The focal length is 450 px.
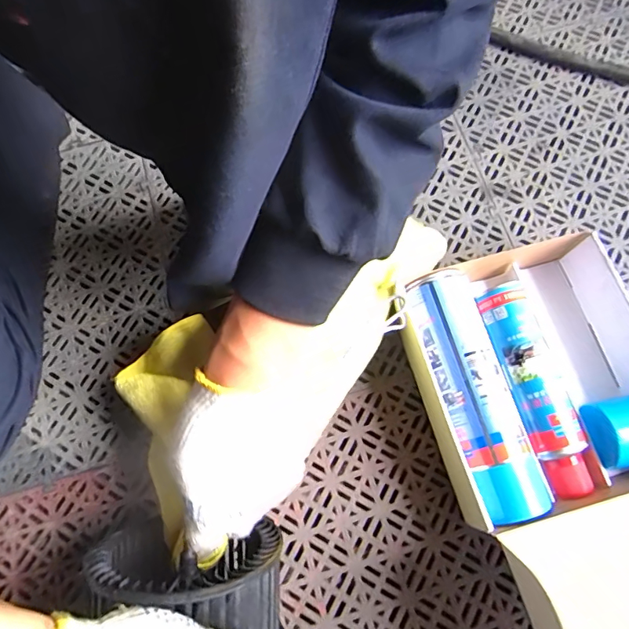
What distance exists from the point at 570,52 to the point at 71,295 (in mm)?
712

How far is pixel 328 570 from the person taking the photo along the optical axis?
1.431 ft

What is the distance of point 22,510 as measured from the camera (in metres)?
0.467

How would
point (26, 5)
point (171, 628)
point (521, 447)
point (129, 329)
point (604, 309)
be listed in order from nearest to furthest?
point (26, 5)
point (171, 628)
point (521, 447)
point (604, 309)
point (129, 329)

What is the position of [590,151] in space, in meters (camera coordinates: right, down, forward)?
(0.346, -0.204, 0.565)

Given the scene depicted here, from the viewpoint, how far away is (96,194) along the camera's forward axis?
578 mm

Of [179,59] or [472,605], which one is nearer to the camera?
[179,59]

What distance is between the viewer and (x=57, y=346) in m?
0.519

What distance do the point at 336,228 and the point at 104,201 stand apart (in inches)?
16.95

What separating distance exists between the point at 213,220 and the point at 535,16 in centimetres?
66.6

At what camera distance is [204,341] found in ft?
1.519

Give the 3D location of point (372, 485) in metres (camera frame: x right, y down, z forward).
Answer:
(0.059, 0.174, 0.458)

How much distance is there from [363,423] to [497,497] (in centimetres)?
14.5

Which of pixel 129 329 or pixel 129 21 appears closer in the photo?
pixel 129 21

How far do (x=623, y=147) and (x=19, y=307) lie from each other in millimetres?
702

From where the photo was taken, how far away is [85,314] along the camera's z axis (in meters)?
0.530

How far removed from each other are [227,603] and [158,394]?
176 millimetres

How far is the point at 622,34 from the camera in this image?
2.032 feet

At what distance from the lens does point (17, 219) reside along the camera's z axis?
456 millimetres

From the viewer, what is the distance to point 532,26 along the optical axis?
0.636 metres

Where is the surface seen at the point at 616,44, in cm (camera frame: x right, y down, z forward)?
(41.2, -36.9, 61.7)

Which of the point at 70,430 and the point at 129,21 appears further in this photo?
the point at 70,430

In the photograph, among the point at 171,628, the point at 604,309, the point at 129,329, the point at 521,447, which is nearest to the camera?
the point at 171,628
